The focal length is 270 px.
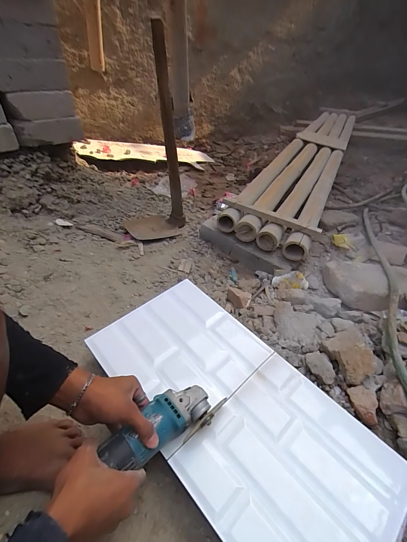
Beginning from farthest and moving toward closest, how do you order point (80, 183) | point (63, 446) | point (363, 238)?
point (363, 238) → point (80, 183) → point (63, 446)

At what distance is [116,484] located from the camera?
34.0 centimetres

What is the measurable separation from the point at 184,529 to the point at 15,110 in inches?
41.68

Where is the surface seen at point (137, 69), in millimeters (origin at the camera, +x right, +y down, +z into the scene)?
(-335, -1034, 1371)

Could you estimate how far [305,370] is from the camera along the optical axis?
60.9cm

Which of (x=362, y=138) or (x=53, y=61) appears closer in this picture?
(x=53, y=61)

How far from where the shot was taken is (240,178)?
1.610 meters

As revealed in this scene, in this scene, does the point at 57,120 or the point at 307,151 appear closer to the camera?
the point at 57,120

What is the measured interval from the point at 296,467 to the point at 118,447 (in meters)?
0.292

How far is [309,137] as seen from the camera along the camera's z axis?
168.5 centimetres

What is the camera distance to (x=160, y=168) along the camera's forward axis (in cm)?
153.4

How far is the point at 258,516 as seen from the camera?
401 millimetres

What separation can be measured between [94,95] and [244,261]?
1145 mm

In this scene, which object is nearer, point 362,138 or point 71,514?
point 71,514

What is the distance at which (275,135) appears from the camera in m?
2.196

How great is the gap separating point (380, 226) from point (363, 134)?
52.77 inches

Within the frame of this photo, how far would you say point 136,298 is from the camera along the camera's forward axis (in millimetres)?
778

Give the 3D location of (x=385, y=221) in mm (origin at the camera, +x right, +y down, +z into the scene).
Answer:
(847, -230, 1245)

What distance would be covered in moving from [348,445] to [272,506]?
0.168m

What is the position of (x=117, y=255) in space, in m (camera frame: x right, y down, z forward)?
(-0.285, -0.053, 0.891)

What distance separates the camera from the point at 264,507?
40.9 centimetres

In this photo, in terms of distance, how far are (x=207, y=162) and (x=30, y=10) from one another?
1152mm

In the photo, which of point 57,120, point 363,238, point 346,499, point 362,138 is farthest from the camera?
point 362,138
